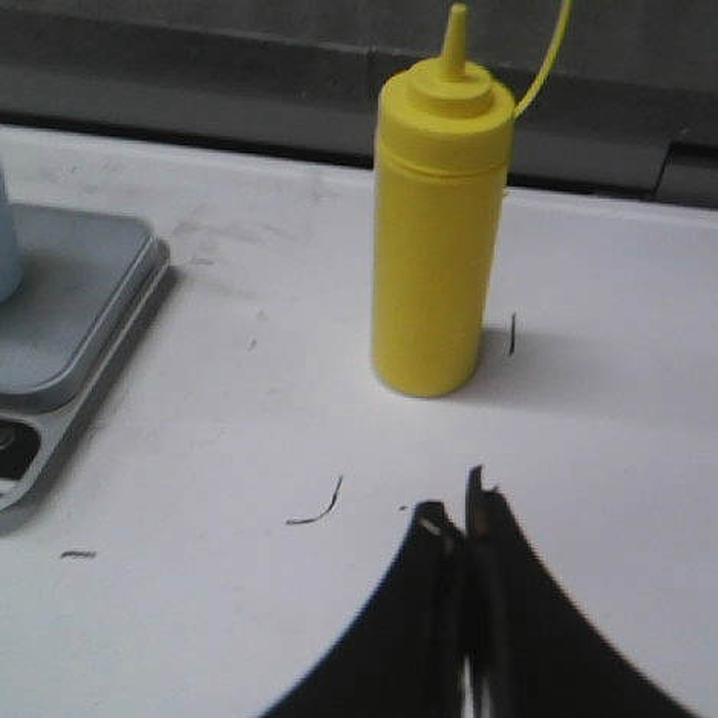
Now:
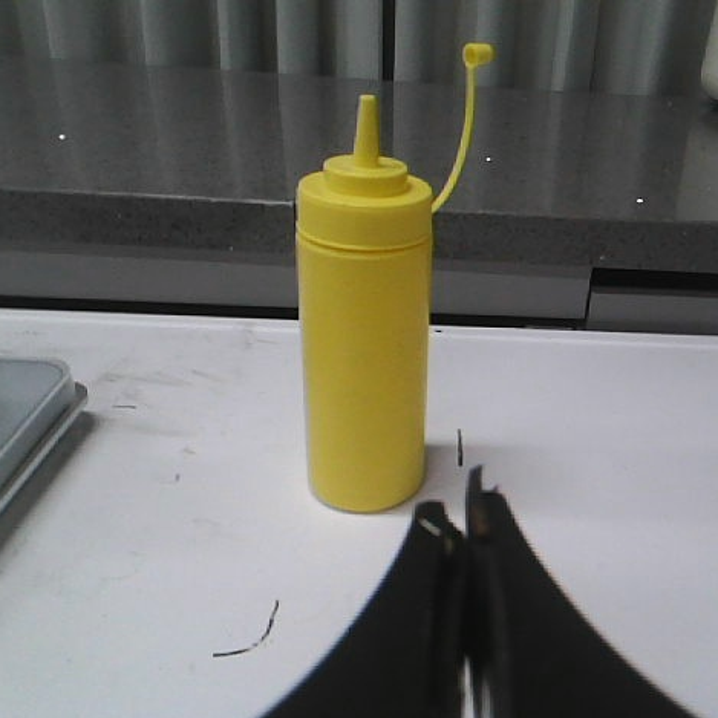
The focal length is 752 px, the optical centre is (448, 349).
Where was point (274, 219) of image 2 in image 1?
[348, 68]
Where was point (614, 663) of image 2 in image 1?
on the gripper
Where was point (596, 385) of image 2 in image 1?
[656, 271]
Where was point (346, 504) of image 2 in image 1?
[404, 389]
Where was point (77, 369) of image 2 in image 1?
[156, 214]
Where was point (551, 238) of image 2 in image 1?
[634, 108]
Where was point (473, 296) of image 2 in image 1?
[545, 159]
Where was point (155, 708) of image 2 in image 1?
[240, 564]
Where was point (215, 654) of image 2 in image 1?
[287, 521]
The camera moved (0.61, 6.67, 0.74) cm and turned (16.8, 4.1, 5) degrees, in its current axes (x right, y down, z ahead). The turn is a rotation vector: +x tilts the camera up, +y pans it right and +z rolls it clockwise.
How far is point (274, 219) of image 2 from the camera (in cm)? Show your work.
Match in image 1: (348, 68)
Lens distortion: small
With the camera's turn undone = (348, 68) rotated by (-16.8, -4.1, -5) degrees = (286, 310)
Shift in y = 310 − 219 = 91 px
Pixels from centre = 310 − 349 = -39 px
Depth = (focal length × move down − pixels from centre × move ahead) / shift = (752 × 6.67 − (-39) × 0.74) / 91 = (5015.84 − (-28.86)) / 91 = 5044.7 / 91 = 55.4 cm
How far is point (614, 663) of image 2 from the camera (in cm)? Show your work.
Match in image 1: it moves with the camera, so can't triangulate
Depth ≈ 7.1 cm
